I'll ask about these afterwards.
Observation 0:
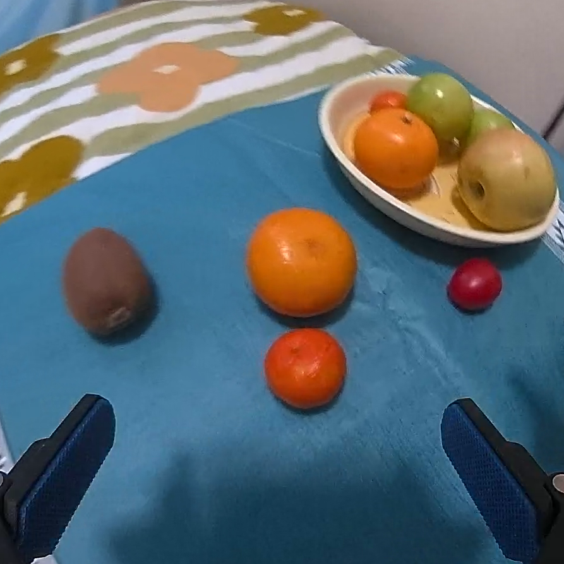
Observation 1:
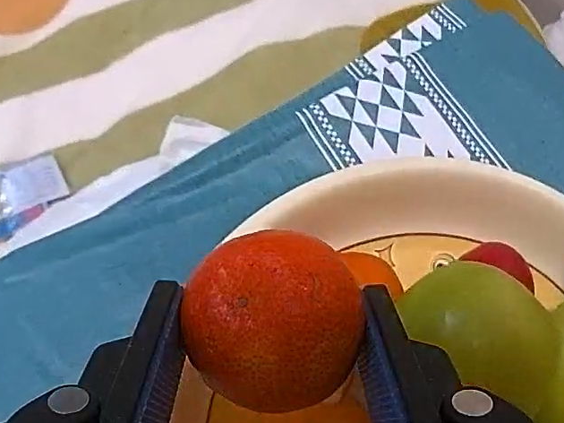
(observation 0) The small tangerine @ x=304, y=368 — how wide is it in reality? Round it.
About 4 centimetres across.
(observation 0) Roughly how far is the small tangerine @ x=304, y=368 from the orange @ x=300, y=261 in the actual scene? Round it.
Straight line: 5 centimetres.
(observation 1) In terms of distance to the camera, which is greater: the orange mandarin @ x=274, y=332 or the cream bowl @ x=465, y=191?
the cream bowl
